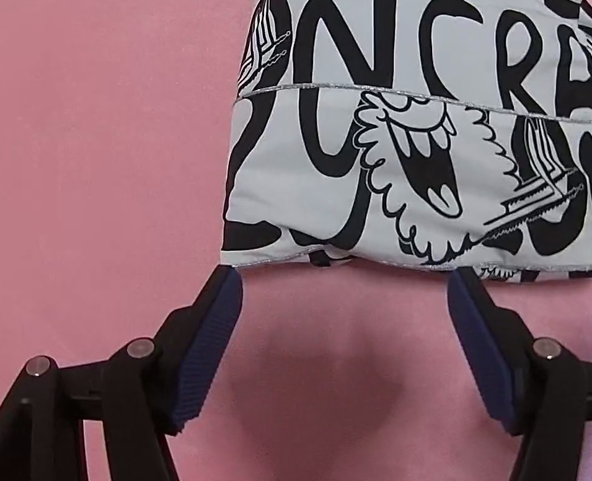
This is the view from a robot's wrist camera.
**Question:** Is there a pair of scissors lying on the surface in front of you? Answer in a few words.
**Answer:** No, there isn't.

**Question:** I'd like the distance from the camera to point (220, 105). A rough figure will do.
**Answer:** 11 inches

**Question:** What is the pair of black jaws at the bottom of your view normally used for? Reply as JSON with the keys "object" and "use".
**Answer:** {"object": "gripper jaws", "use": "grasping and holding things"}

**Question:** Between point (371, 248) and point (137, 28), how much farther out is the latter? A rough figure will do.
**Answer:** 2 inches

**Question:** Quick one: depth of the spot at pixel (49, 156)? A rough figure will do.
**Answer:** 11 inches

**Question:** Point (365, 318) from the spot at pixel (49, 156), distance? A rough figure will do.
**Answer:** 12 inches

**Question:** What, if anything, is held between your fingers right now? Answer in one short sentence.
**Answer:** Nothing is held between my fingers, which are open.

